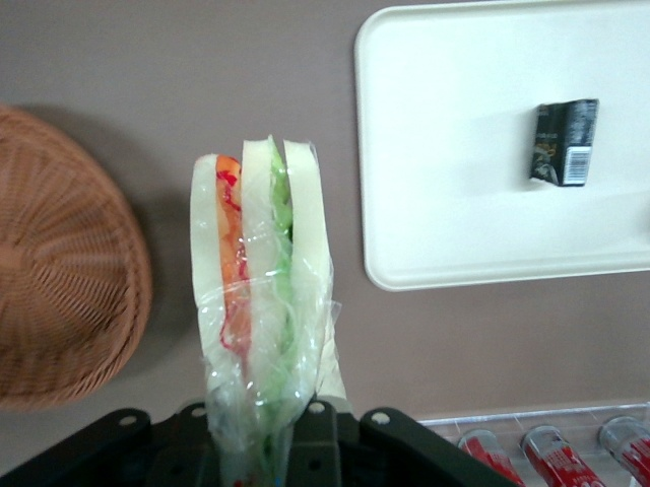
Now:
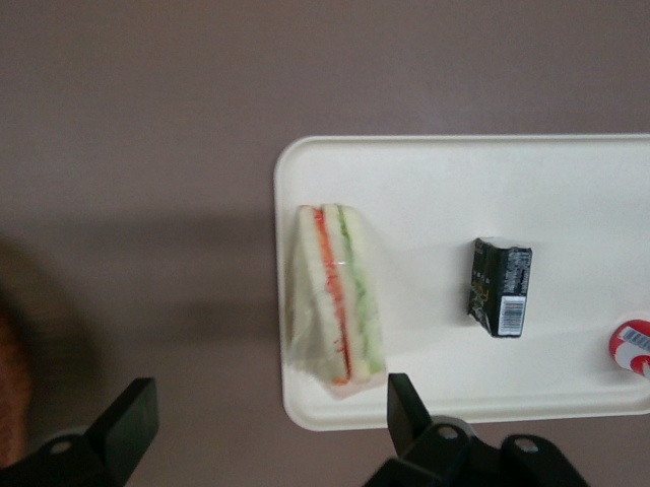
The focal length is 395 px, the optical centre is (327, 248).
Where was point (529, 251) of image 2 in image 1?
[596, 101]
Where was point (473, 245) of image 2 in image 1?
[536, 110]
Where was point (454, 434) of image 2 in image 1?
on the gripper
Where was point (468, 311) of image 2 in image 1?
[531, 175]
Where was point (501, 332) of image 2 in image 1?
[566, 181]
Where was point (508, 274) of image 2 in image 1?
[575, 125]
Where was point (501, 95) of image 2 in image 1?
out of view
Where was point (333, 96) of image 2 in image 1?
out of view
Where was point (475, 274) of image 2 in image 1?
[539, 136]
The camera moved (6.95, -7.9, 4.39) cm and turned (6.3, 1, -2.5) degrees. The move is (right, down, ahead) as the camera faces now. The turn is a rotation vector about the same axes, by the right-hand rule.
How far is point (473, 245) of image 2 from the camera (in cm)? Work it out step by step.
Same point in image 1: (536, 110)
Lens distortion: small
Without the rotation = (536, 110) rotated by (-6.3, -1, 2.5) degrees = (526, 167)
Parallax in y = 167 − 245 = -78 px
Pixels from centre = 167 − 248 = -81 px
Depth = (focal length × move down − pixels from centre × move ahead) / parallax = (395 × (-7.9) − (-81) × 4.39) / (-78) = (-3120.5 − (-355.59)) / (-78) = -2764.91 / (-78) = 35.4 cm
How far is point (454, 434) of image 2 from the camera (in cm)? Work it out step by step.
Same point in image 1: it moves with the camera, so can't triangulate
Estimated depth ≈ 10.4 cm
